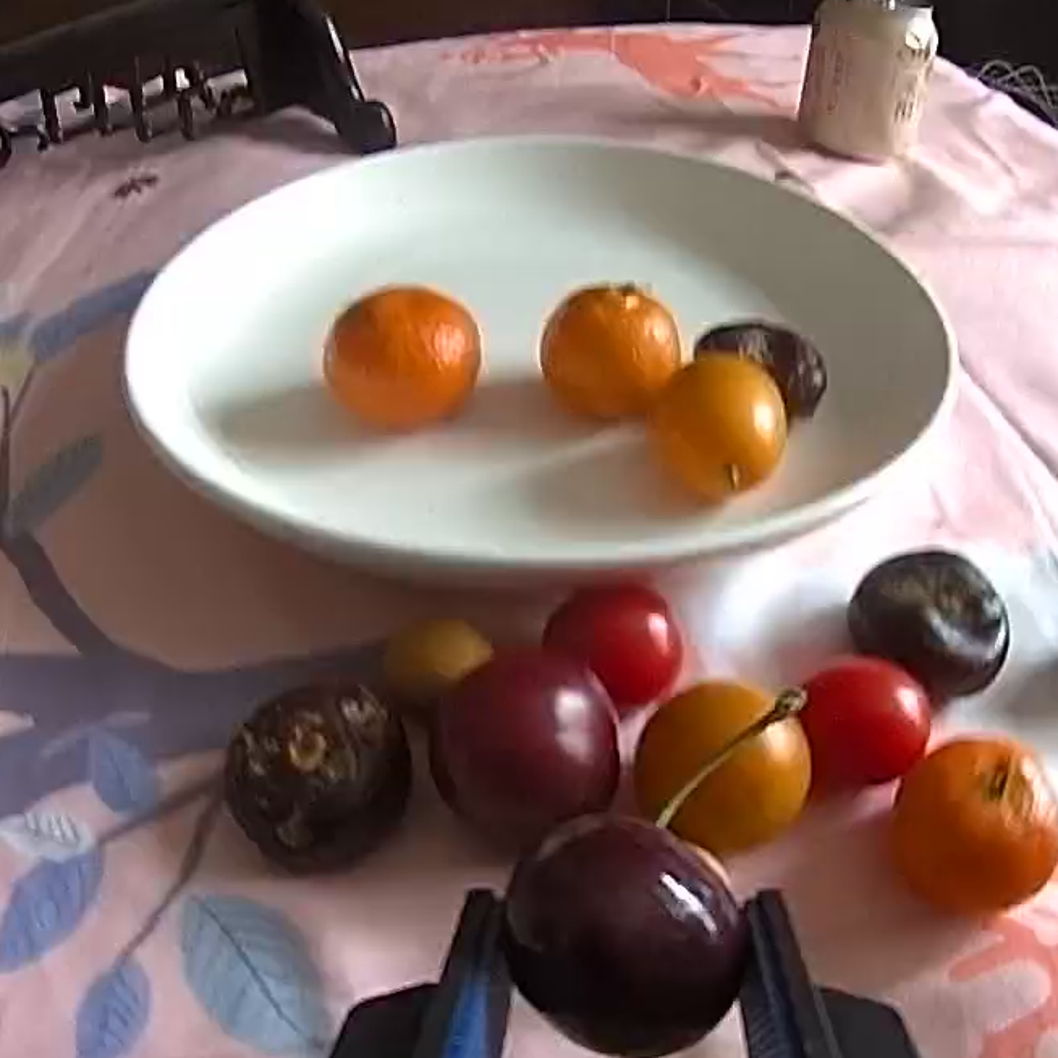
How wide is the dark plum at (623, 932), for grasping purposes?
3.0 cm.

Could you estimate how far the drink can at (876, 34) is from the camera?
41.2 cm.

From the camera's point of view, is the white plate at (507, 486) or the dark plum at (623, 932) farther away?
The white plate.

